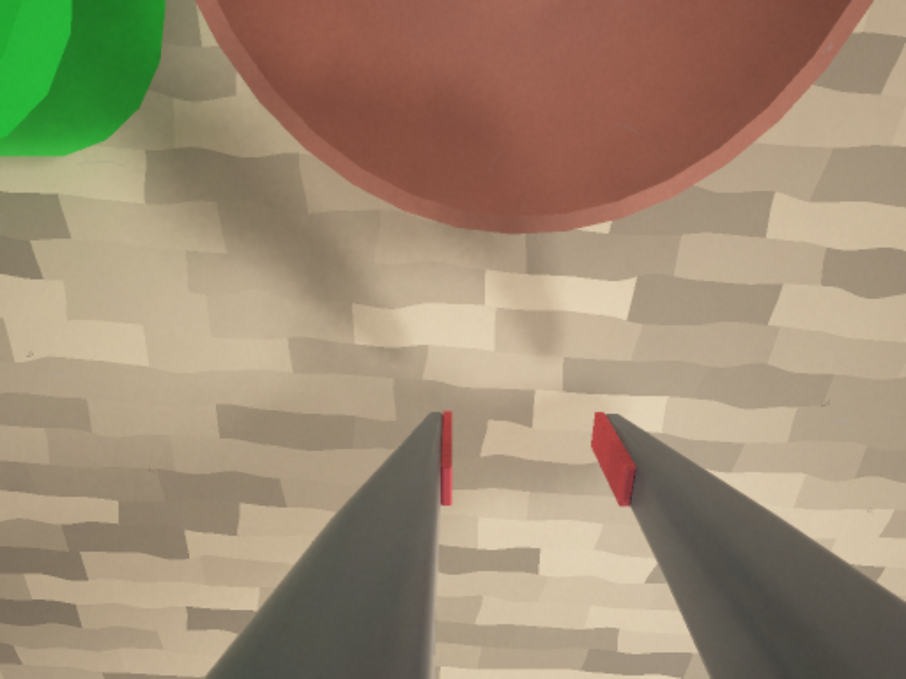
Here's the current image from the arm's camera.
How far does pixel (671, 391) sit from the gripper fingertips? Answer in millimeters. 45 mm
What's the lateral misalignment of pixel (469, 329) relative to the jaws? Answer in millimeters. Left by 13 mm
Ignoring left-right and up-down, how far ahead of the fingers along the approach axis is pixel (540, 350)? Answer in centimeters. 1.5 cm
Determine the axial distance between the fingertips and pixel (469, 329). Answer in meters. 0.015 m
